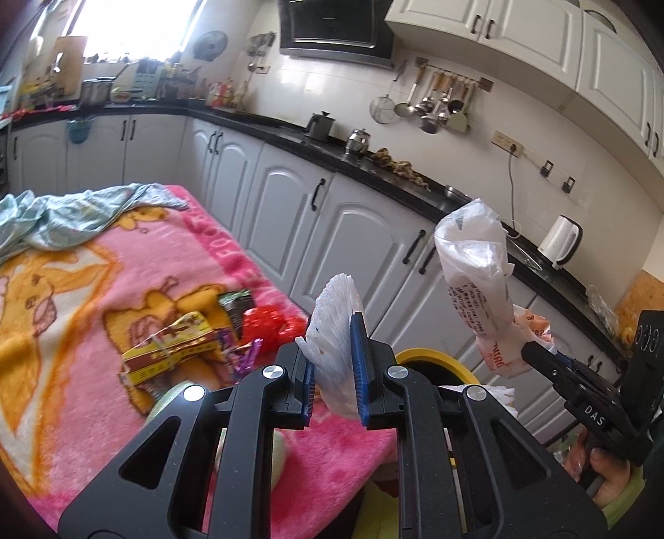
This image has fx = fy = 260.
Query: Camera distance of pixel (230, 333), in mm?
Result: about 281 millimetres
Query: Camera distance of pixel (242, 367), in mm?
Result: about 259 millimetres
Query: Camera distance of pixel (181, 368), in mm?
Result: about 244 millimetres
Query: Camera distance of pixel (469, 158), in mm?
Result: about 1058 millimetres
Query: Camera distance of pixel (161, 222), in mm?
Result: about 459 millimetres
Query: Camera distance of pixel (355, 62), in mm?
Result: about 1199 millimetres
